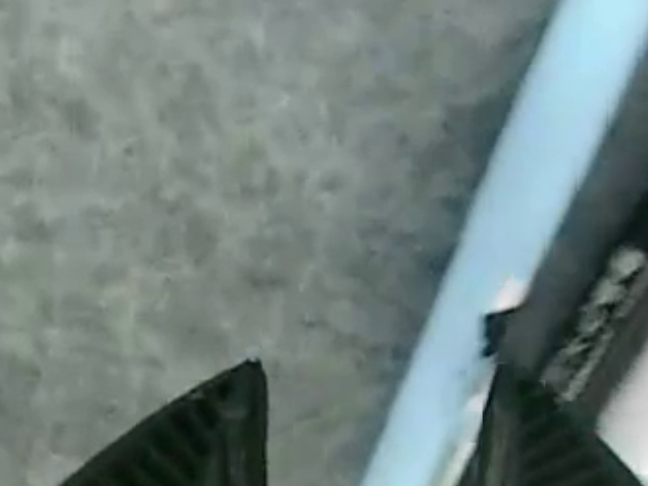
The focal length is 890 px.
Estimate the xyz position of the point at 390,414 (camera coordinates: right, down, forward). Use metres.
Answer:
(0.010, 0.027, 0.137)

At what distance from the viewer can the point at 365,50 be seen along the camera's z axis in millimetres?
117

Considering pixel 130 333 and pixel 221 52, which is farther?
pixel 130 333

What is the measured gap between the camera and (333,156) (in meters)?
0.124

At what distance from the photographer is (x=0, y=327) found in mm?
141

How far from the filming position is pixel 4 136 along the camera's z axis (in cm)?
12.7

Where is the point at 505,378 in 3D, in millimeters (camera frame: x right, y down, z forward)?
(26, 20, 128)

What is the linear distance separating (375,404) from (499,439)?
0.030 m

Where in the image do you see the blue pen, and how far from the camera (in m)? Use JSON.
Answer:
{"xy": [562, 119], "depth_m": 0.109}

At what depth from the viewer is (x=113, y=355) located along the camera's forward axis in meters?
0.142

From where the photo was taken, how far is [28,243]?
5.28 inches

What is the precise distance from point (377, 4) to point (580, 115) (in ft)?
0.096

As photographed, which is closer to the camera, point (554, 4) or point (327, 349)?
point (554, 4)

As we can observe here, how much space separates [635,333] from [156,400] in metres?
0.075

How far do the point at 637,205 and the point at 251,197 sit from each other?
0.177ft

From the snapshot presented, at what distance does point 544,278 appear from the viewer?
12.9cm

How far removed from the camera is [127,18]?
118 millimetres
